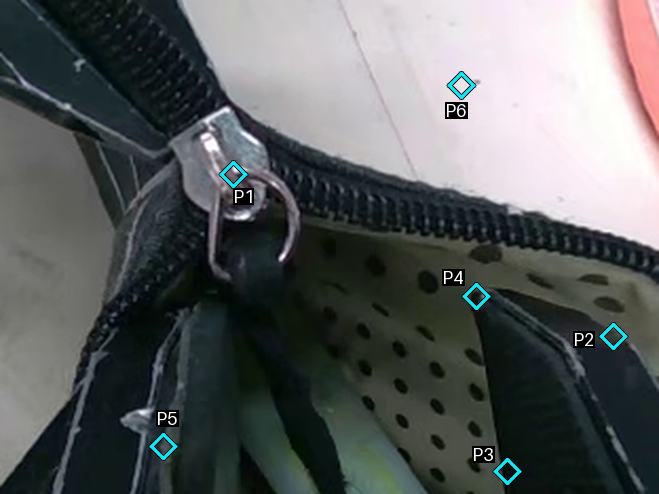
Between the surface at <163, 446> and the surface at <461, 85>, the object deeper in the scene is the surface at <461, 85>.
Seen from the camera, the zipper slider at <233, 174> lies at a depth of three inches.
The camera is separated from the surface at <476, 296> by four inches.
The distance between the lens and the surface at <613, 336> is three inches.
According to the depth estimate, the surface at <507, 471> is four inches from the camera.
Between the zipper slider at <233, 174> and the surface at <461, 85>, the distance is nine inches.
